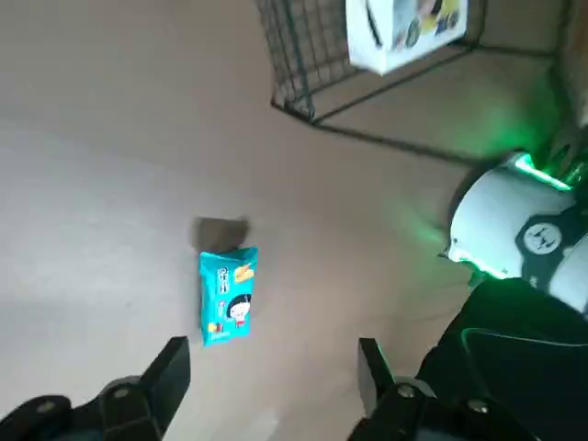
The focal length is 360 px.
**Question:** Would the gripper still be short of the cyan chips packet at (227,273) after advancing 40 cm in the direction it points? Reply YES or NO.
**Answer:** NO

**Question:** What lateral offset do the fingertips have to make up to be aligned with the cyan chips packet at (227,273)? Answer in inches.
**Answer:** Close to 2.1 in to the left.

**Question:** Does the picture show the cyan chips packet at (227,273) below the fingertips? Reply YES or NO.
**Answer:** NO.

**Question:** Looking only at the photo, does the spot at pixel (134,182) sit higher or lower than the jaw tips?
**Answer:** The spot at pixel (134,182) is higher in the photo.

